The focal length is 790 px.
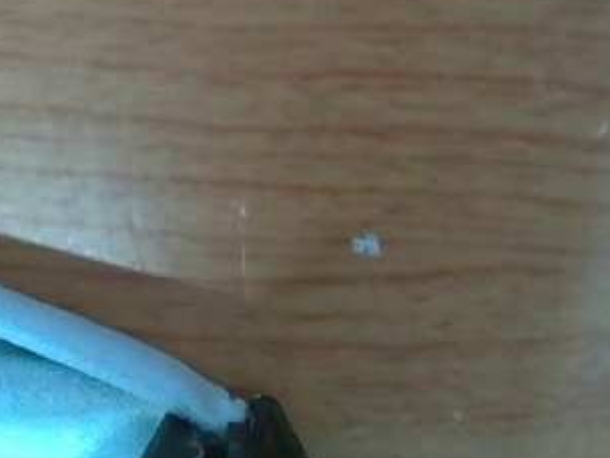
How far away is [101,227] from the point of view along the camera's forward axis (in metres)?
0.089

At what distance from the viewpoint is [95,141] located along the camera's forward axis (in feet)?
0.279

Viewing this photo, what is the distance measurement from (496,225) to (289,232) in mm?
22

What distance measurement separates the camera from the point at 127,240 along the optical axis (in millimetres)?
89

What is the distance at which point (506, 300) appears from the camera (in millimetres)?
89

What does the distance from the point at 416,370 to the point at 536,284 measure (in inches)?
0.66

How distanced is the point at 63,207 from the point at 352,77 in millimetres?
36

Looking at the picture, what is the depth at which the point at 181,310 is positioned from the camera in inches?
3.65

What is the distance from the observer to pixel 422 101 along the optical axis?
8.1 centimetres

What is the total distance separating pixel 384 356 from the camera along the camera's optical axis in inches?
3.67

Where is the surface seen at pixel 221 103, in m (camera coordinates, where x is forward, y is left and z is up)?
(0.082, 0.009, 0.013)

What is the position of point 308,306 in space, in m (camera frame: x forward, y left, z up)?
(0.091, 0.000, -0.009)

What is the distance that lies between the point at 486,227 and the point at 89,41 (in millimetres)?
47

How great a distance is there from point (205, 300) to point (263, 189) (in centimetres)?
1.6

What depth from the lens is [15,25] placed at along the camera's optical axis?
8.0cm

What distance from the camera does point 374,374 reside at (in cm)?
9.4

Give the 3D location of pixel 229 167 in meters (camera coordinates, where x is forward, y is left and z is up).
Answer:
(0.085, 0.008, 0.007)
